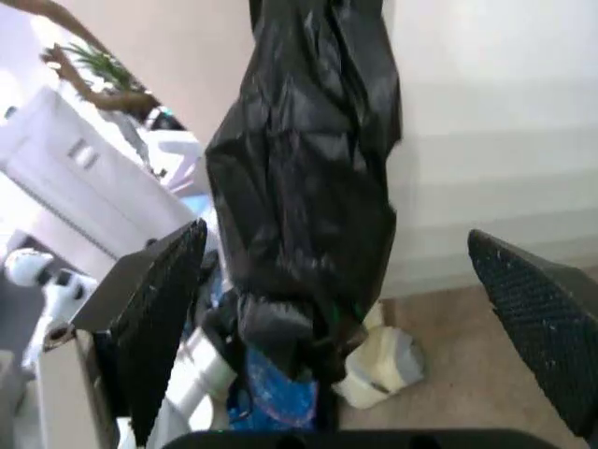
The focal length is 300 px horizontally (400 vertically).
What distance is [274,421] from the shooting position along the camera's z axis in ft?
2.181

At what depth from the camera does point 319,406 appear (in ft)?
2.100

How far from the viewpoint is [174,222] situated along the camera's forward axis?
1.300 metres

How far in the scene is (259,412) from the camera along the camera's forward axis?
2.168ft

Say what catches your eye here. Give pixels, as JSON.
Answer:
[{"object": "bag", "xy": [308, 178]}]

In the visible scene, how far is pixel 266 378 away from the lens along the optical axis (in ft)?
2.174
